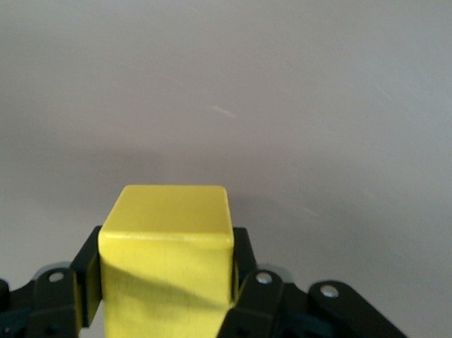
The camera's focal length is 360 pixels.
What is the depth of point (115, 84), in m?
0.241
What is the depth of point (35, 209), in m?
0.259
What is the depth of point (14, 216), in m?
0.261
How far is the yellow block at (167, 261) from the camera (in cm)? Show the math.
True size ≈ 4.8 cm
Edge pixels: (101, 261), (231, 261)
Size in pixels = 231 − 101 = 130 px
Distance = focal length × true size / size in pixels = 360 × 4.8 / 130 = 13.3 cm
